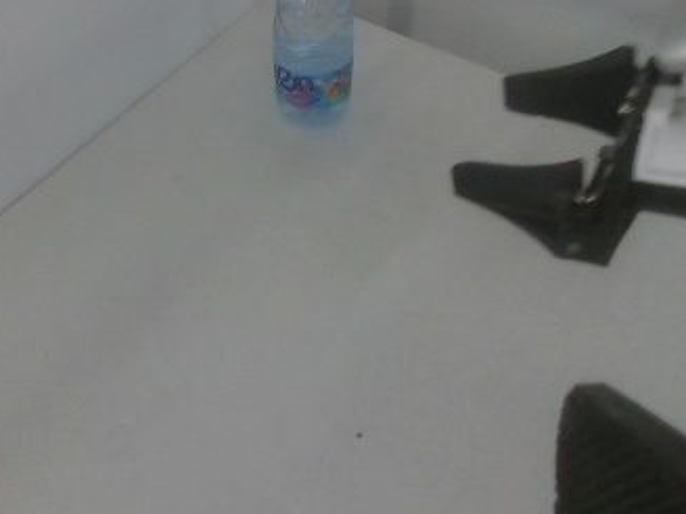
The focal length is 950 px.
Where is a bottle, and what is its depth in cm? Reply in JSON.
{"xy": [312, 15], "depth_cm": 71.7}
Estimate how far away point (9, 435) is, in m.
0.649
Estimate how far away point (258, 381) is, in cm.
64.9
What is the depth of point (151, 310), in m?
0.703
